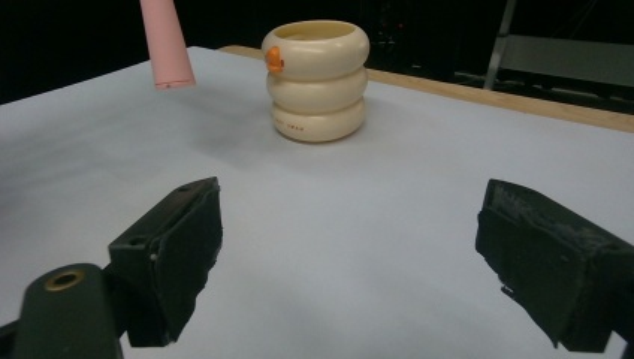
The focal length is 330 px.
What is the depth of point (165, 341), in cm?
6.7
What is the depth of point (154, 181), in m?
0.29
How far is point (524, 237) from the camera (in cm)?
7.4
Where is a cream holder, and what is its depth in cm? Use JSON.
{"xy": [316, 50], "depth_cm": 27.2}
